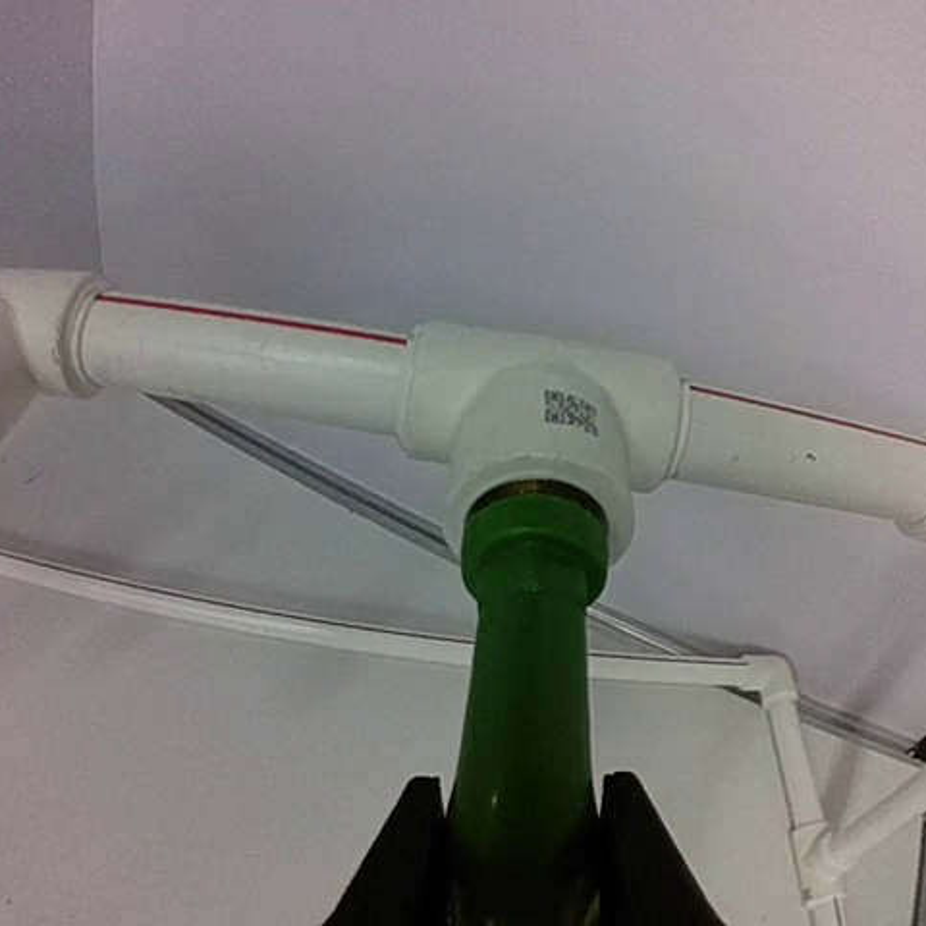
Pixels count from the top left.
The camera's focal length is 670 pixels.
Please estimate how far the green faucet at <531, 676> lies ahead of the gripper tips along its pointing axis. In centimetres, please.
1.0 cm

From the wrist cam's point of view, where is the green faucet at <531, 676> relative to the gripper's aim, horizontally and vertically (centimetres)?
0.1 cm left / 1.8 cm up

